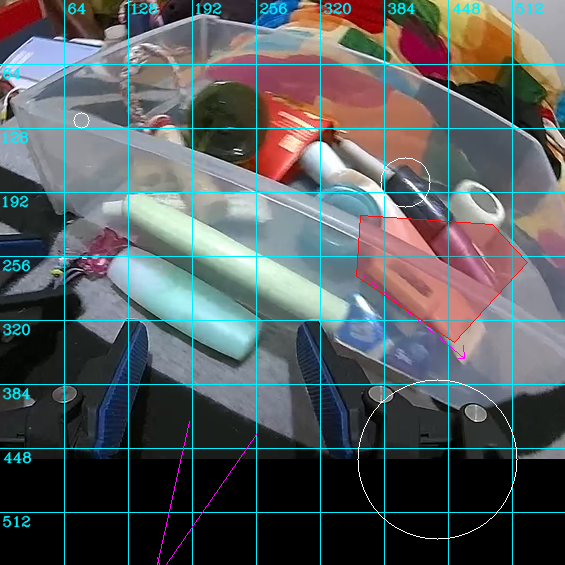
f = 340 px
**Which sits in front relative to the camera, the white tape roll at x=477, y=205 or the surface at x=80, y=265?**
surface at x=80, y=265

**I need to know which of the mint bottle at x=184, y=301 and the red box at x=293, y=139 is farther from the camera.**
red box

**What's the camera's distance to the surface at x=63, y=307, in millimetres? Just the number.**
120

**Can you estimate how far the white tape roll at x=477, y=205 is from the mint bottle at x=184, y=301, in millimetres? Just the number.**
177

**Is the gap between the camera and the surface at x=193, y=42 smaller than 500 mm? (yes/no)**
yes

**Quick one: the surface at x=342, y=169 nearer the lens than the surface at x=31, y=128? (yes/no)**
no

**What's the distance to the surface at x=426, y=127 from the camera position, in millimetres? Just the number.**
206

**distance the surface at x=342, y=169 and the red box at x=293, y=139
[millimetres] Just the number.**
34

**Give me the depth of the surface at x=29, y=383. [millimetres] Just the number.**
100

